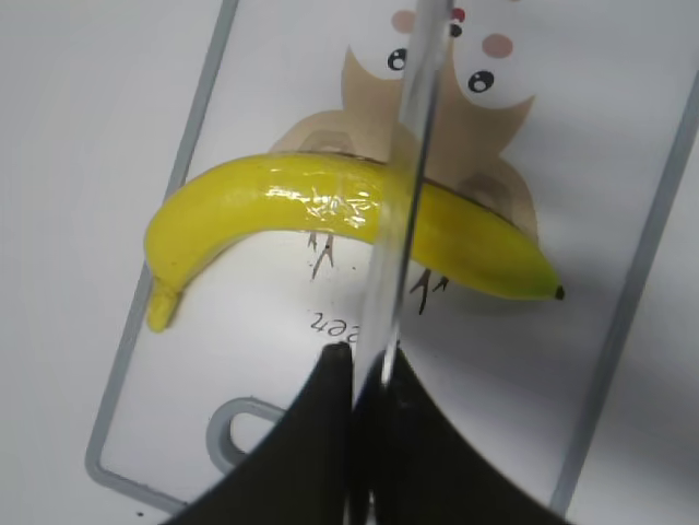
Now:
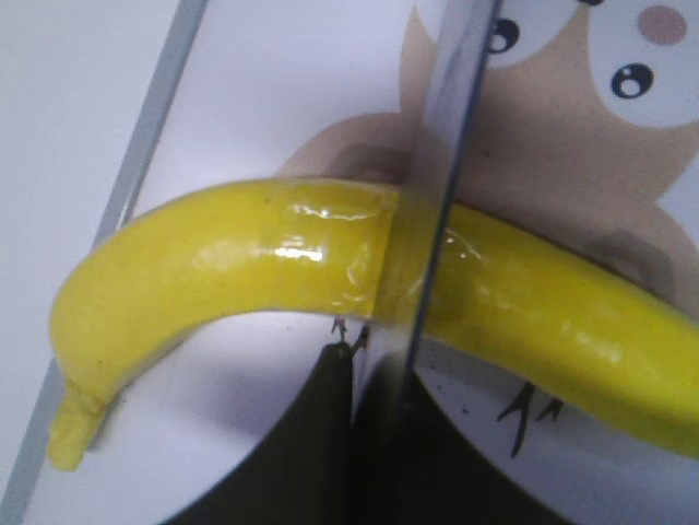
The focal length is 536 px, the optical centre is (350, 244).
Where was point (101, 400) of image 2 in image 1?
[175, 289]
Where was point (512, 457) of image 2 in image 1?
[420, 313]
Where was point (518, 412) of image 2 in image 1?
[421, 287]
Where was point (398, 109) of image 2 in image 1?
[341, 108]
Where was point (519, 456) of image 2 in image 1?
[424, 312]
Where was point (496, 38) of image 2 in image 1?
[397, 61]
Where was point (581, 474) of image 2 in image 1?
[462, 323]
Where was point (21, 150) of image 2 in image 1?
[121, 145]
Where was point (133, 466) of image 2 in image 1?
[195, 330]
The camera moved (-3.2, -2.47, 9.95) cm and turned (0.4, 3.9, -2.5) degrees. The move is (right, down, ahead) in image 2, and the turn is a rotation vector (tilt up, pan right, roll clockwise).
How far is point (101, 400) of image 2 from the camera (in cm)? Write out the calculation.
Match in image 1: (175, 289)
Lens distortion: small
Without the rotation = (175, 289) rotated by (-0.4, -3.9, 2.5) degrees = (132, 285)
Disparity in y = 285 - 400 = -115 px
Pixels from centre = 285 - 244 = 41 px
Depth = (focal length * move down - pixels from centre * move ahead) / disparity = (536 * (-2.47) - 41 * 9.95) / (-115) = (-1323.92 - 407.95) / (-115) = -1731.87 / (-115) = 15.1 cm
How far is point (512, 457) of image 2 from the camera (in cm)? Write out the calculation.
Match in image 1: (420, 313)
Lens distortion: small
Without the rotation = (420, 313) rotated by (-0.4, -3.9, 2.5) degrees = (380, 319)
Disparity in y = 319 - 457 = -138 px
Pixels from centre = 319 - 244 = 75 px
Depth = (focal length * move down - pixels from centre * move ahead) / disparity = (536 * (-2.47) - 75 * 9.95) / (-138) = (-1323.92 - 746.25) / (-138) = -2070.17 / (-138) = 15.0 cm
